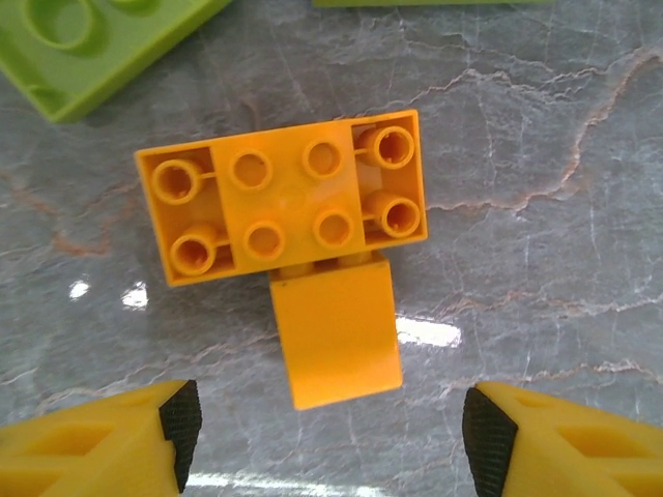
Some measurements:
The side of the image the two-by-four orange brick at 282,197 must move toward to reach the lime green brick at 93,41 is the left.
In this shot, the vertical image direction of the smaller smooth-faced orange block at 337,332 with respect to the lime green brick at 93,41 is down.
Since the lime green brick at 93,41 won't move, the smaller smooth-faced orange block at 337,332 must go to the left in the image to meet it.
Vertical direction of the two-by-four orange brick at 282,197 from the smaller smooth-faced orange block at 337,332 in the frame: up
